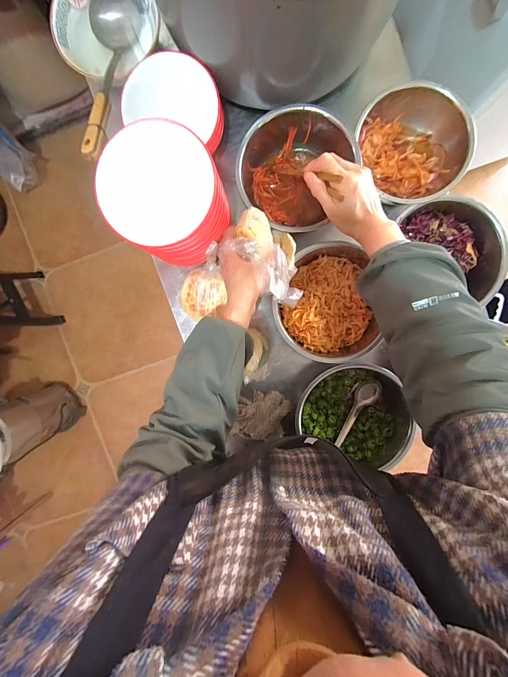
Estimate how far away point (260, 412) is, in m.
0.546
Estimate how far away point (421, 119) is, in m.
0.451
